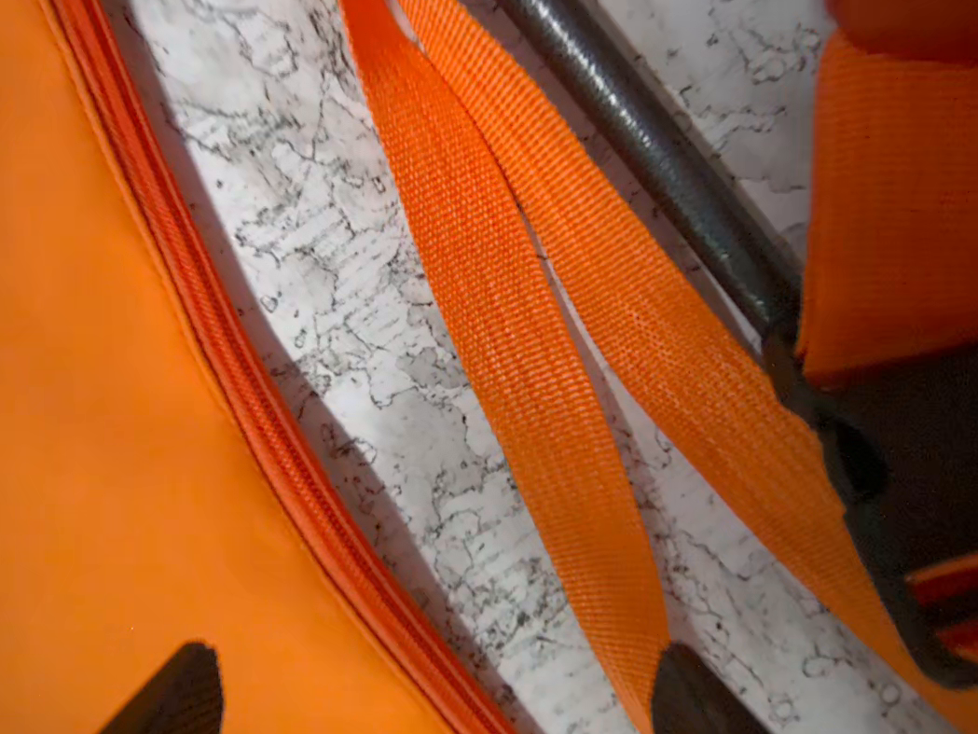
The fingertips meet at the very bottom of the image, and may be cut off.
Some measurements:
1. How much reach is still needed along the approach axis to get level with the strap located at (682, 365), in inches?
2.4 inches.
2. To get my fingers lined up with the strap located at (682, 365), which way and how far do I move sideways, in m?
Right: 0.053 metres.
